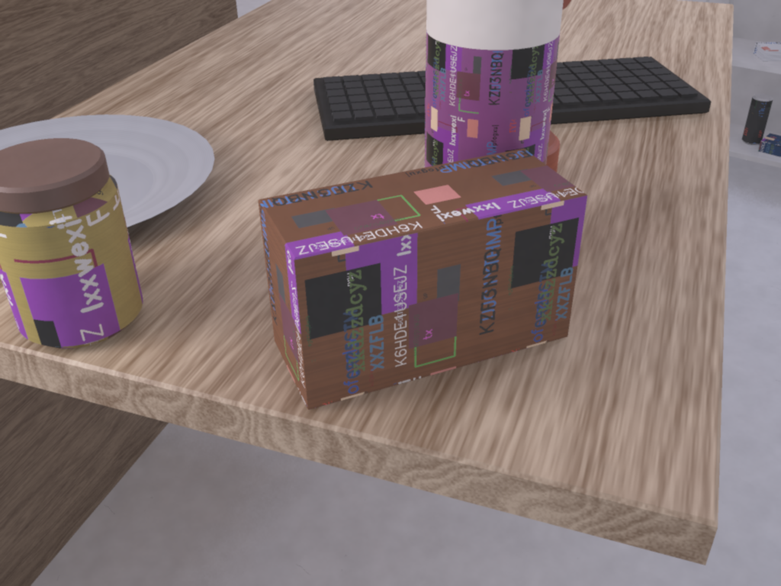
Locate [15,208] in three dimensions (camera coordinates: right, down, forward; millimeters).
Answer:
(-191, -43, 406)

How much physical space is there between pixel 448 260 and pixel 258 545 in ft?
2.85

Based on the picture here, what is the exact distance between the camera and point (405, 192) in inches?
16.34

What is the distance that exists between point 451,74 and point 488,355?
158mm

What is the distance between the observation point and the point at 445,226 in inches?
15.21

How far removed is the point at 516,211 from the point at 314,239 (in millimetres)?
103

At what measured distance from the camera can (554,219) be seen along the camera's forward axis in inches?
16.19

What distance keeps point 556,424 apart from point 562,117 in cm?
39.7

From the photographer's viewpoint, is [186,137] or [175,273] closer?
[175,273]

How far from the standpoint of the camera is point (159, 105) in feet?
2.56

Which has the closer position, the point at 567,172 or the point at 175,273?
the point at 175,273

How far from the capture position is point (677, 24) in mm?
988

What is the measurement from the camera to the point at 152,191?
614 mm

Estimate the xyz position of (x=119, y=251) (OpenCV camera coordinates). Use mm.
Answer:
(-152, -23, 449)

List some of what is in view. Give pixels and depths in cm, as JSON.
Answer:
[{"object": "keyboard", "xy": [573, 98], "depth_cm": 73.5}]

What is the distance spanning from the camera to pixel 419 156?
26.55 inches

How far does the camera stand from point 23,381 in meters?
0.48
